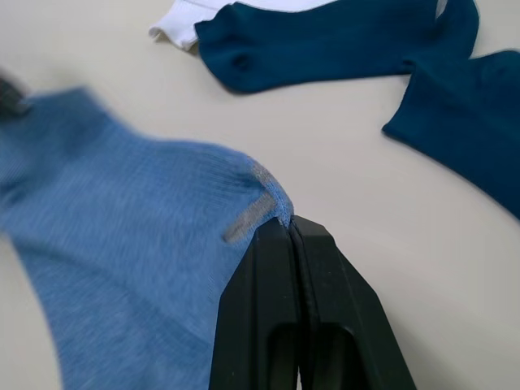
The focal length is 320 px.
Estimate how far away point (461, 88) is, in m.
0.195
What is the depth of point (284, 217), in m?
0.094
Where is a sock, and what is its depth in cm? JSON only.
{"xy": [257, 50], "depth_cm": 23.5}
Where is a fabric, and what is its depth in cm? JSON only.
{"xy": [131, 227], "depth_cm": 17.3}
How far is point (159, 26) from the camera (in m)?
0.268
